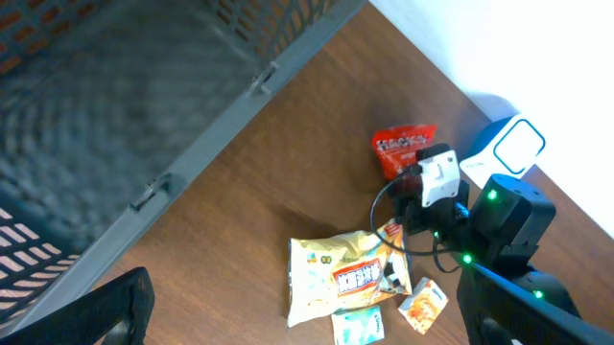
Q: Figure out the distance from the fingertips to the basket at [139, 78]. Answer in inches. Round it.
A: 17 inches
